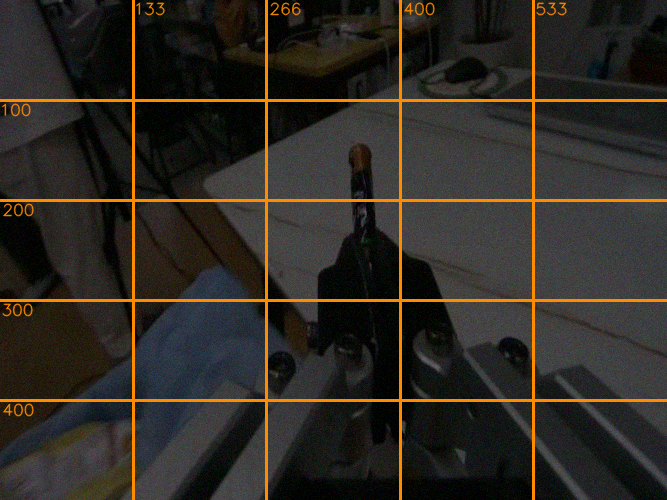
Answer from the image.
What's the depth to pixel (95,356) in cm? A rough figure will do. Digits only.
157
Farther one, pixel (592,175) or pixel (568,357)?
pixel (592,175)
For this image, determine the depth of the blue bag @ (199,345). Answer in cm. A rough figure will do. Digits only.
21
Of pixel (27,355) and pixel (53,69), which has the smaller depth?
pixel (53,69)
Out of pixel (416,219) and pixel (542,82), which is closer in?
pixel (416,219)
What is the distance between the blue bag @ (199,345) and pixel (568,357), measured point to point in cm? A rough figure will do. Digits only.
32
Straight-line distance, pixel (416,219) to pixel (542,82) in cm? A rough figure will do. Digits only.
48
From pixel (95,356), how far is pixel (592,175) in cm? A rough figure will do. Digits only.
190
